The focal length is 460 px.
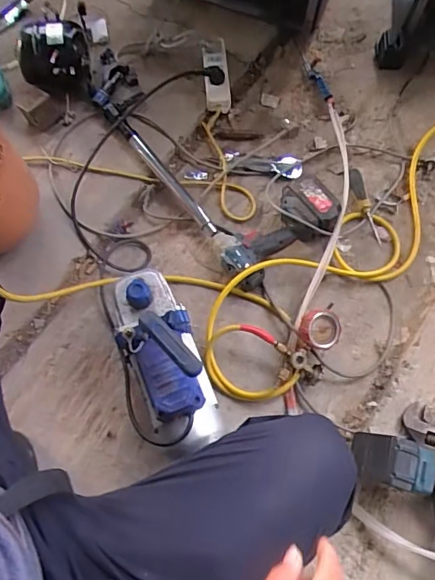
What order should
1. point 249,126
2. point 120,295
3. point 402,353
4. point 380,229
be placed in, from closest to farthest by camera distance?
point 120,295 < point 402,353 < point 380,229 < point 249,126

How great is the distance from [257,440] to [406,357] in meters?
0.44

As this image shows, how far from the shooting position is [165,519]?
0.50 metres

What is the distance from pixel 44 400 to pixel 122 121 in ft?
2.04

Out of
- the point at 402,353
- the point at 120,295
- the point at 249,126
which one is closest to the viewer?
the point at 120,295

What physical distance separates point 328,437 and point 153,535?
22.9cm

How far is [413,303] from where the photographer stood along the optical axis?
0.94m

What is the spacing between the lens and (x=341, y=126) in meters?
1.08

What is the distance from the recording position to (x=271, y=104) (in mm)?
1113

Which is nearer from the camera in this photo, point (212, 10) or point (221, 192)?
point (221, 192)

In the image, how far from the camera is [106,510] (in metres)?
0.53

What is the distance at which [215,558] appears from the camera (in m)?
0.46

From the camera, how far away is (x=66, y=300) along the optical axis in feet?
3.09

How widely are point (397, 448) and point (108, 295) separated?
592 mm

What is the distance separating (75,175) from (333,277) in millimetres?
599

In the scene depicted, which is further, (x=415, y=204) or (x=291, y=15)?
(x=291, y=15)

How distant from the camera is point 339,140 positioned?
1056mm

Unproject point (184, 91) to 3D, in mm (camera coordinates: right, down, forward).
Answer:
(-77, -466, 1086)

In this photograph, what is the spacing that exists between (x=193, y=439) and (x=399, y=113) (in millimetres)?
888

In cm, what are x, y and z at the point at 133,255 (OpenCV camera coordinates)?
(-18.0, -7.3, 98.4)

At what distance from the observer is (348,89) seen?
3.740 ft

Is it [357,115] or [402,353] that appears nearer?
[402,353]

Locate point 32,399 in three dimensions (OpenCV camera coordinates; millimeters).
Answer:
(-351, 208, 878)
